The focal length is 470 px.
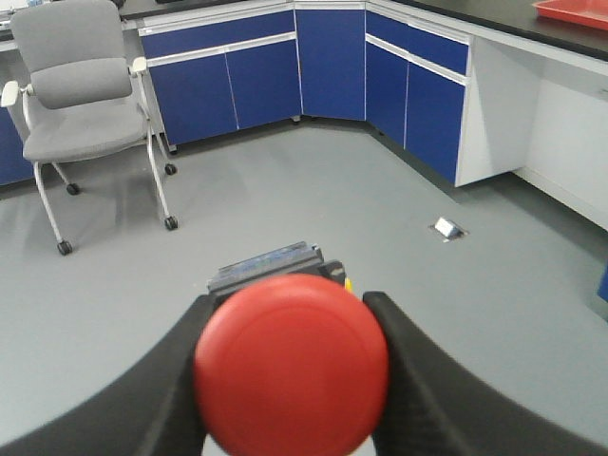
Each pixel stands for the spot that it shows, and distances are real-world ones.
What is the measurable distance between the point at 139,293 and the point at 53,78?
40.01 inches

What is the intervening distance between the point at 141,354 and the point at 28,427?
13.31 inches

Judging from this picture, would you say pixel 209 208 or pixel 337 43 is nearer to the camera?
pixel 209 208

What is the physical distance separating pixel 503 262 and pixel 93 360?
1378mm

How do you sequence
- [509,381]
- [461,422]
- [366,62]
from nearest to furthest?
[461,422]
[509,381]
[366,62]

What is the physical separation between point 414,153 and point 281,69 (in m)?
0.857

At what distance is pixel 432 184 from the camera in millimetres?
2076

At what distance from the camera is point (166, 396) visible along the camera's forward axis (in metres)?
0.073

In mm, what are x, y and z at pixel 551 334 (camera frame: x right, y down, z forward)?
(750, 371, 1372)

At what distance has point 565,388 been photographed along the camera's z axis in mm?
1231

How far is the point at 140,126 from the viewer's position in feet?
6.087

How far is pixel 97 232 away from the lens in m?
2.024

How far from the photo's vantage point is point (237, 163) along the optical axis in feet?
7.903

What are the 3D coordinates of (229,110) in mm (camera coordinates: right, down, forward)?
(-342, -518, 2519)

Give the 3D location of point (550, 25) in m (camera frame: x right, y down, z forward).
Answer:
(0.739, -0.523, 1.357)

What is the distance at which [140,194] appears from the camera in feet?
7.396

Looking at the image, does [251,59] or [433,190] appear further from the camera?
[251,59]

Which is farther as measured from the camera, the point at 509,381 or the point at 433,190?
the point at 433,190

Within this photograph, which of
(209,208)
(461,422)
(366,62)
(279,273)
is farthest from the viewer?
(366,62)

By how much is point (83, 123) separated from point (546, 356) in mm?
1870

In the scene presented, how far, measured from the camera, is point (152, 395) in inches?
2.87

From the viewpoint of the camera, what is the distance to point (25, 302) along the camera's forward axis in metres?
1.699

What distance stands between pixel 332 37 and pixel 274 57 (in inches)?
12.64
